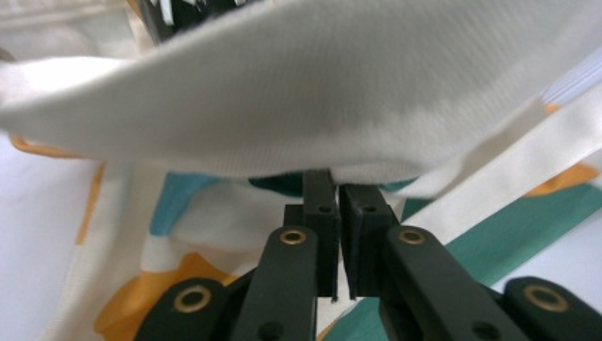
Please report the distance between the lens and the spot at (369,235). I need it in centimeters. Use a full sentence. The camera's distance to the spot at (369,235) comes out to 7.5 cm.
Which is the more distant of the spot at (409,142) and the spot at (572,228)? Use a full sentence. Of the spot at (409,142) and the spot at (572,228), the more distant from the viewpoint is the spot at (572,228).
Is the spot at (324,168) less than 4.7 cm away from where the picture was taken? No
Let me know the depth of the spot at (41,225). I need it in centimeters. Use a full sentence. The camera sees the spot at (41,225) at a depth of 18.6 cm.
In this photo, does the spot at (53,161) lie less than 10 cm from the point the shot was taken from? No
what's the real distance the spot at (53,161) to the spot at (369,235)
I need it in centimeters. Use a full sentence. The distance of the spot at (53,161) from the spot at (369,235) is about 24.0 cm.
